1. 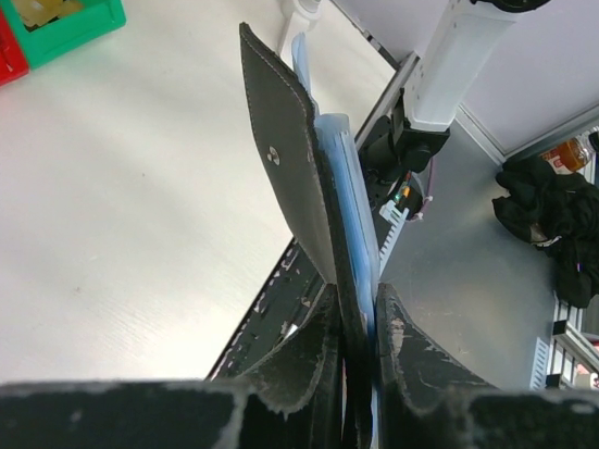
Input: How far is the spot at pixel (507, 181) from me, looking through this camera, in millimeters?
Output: That's 846 millimetres.
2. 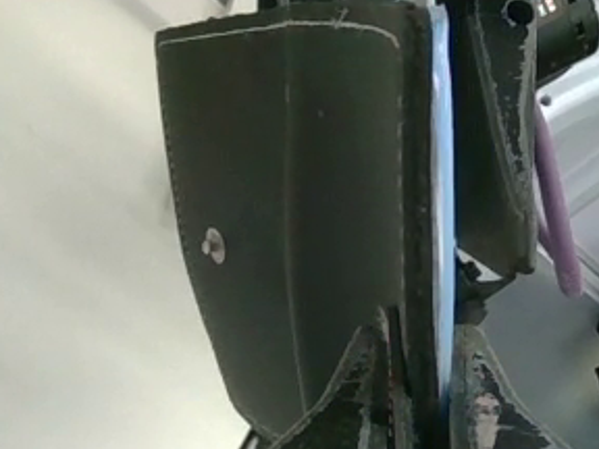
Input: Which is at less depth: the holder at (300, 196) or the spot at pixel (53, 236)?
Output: The holder at (300, 196) is closer.
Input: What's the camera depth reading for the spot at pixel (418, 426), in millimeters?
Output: It's 113 millimetres away.
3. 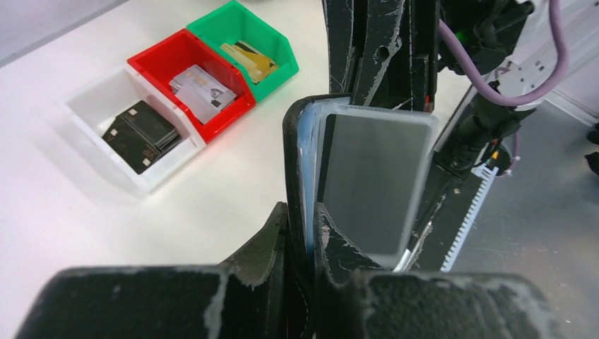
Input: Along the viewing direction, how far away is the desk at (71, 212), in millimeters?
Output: Its depth is about 450 millimetres.
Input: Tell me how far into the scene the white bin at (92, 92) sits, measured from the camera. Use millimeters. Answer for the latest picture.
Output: 465 millimetres.
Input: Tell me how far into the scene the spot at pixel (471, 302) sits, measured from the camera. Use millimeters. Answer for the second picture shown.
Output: 623 millimetres, roughly.
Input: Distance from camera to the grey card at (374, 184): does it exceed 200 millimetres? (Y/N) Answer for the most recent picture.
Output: N
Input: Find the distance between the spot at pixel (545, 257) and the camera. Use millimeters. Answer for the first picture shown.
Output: Depth: 875 millimetres.
